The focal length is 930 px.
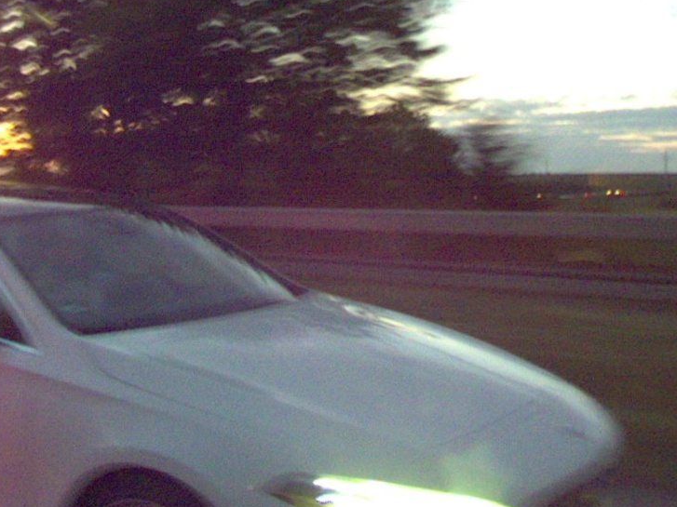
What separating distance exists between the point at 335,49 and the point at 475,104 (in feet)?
12.8

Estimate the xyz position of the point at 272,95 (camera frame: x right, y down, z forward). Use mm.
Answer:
(-1536, -3628, 22167)

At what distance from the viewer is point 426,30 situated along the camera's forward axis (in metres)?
20.3

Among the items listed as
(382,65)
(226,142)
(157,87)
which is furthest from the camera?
(157,87)

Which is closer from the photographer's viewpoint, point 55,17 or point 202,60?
point 202,60

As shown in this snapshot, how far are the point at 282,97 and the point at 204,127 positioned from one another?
12.6 ft

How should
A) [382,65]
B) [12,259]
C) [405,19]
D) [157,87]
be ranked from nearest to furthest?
[12,259] → [405,19] → [382,65] → [157,87]

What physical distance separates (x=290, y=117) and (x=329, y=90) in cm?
204

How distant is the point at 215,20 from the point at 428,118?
677cm

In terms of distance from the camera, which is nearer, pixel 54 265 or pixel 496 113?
pixel 54 265

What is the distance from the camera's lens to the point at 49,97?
973 inches

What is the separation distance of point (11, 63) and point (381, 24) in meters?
10.5

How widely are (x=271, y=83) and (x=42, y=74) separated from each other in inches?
286

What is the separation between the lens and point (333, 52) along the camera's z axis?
67.2 feet

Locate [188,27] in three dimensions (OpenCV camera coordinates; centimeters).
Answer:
(-334, -500, 2083)

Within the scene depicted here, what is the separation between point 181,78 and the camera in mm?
23178

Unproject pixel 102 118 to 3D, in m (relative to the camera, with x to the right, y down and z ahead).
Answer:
(-6.29, -3.52, 24.52)

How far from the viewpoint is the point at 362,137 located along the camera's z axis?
23.0m

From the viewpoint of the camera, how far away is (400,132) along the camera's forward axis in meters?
26.7

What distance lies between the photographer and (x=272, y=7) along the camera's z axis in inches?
816

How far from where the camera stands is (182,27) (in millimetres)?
20736

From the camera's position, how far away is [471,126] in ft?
71.6

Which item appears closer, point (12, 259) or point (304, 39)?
point (12, 259)
